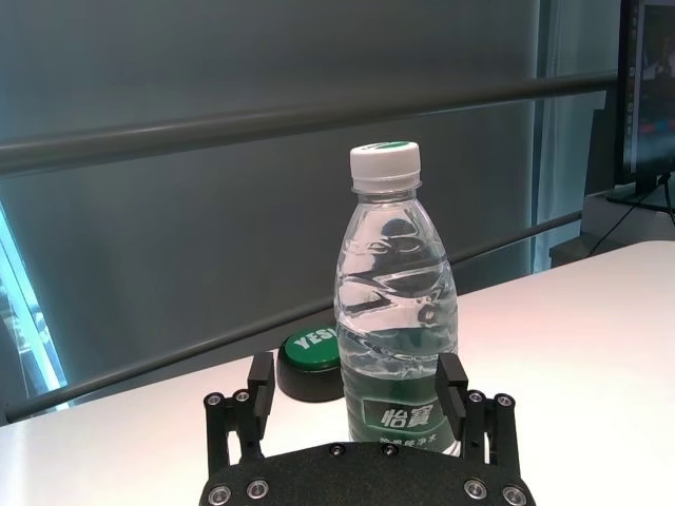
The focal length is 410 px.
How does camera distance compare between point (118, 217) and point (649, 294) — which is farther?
point (118, 217)

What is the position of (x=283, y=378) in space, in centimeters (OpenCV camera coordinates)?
(-4.7, 11.7, 38.1)

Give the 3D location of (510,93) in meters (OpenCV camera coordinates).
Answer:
(0.387, -0.348, 0.897)

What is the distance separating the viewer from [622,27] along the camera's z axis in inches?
28.98

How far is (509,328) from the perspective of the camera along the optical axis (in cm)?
44.5

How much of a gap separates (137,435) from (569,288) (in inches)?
19.85

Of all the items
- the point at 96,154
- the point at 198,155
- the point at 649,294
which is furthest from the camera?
the point at 198,155

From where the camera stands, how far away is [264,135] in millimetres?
633

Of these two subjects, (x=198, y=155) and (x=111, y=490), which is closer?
(x=111, y=490)

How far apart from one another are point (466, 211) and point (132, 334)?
36.39 inches

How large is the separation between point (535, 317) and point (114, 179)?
740 mm

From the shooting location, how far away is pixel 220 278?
92.1 centimetres

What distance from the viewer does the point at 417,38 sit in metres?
0.977

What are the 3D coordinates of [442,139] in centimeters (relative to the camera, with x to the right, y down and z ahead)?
(28.6, -29.8, 109.0)

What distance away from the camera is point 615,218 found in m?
1.025

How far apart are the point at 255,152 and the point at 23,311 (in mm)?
543

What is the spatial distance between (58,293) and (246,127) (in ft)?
1.682

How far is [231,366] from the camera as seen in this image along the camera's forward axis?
0.434 meters

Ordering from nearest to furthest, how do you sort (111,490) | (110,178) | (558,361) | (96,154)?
(111,490)
(558,361)
(96,154)
(110,178)

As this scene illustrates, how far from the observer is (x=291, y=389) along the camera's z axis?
37.4 cm

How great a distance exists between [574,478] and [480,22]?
3.586 ft

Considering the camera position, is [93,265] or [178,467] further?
[93,265]

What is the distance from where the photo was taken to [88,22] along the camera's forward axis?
686 mm
